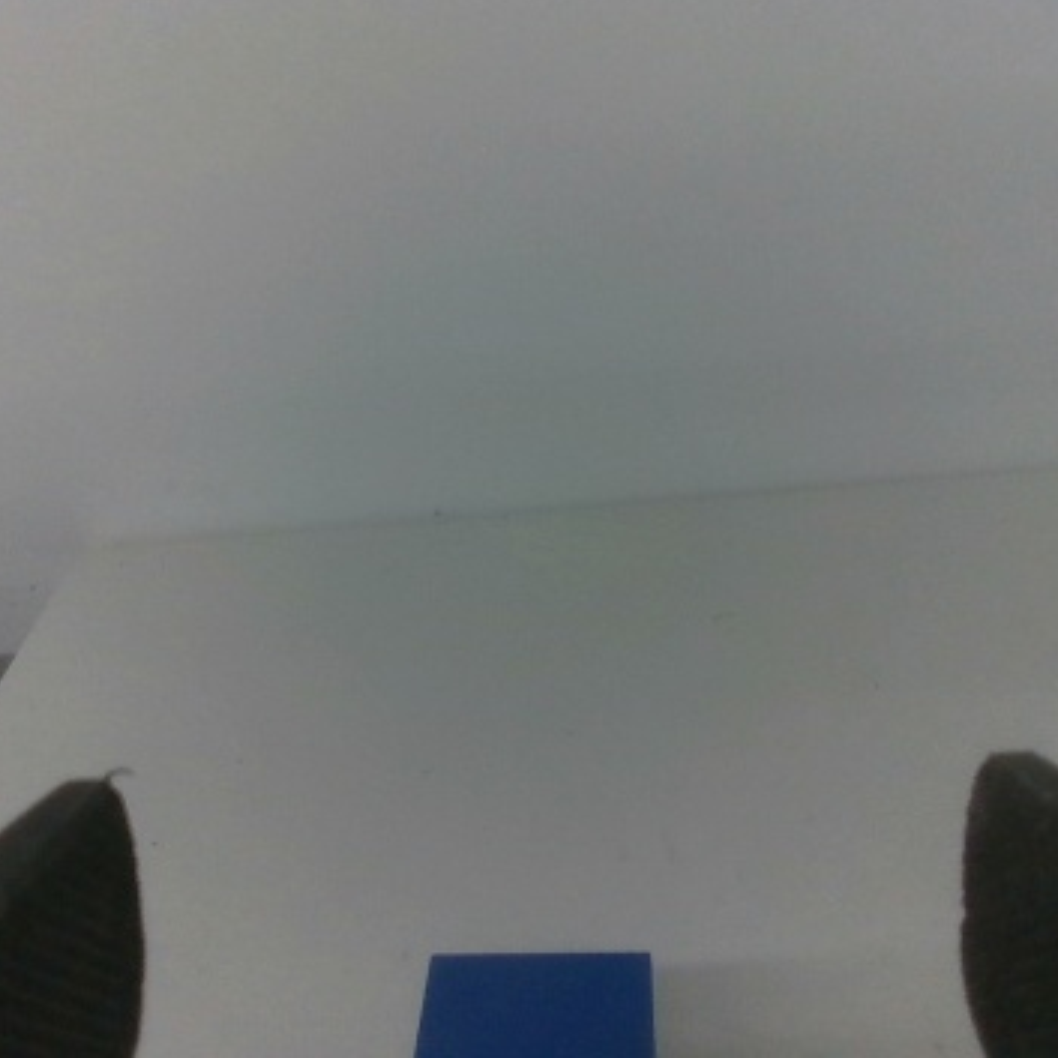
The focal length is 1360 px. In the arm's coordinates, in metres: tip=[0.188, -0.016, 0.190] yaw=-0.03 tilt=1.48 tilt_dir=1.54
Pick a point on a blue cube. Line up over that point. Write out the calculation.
Blue cube: pixel (543, 1008)
Spot straight below the gripper: below the image
Error right in the image ≈ -0.002 m
Error up in the image ≈ 0.122 m
Image right, in the arm's axes = (cos(yaw), sin(yaw)) = (cos(-0.03), sin(-0.03)) = (1.000, -0.030)
Image up, in the arm's axes = (-sin(yaw), cos(yaw)) = (0.030, 1.000)
Move = error right · image right + error up · image up = -0.002 · (1.000, -0.030) + 0.122 · (0.030, 1.000) = (0.002, 0.122) m
Target = tip + move = (0.188, -0.016) + (0.002, 0.122) = (0.190, 0.106) m
Length of the move = √(0.002² + 0.122²) = 0.122 m
Lined up before moving (within 0.02 m)? 0.122 ≥ 0.02, so no
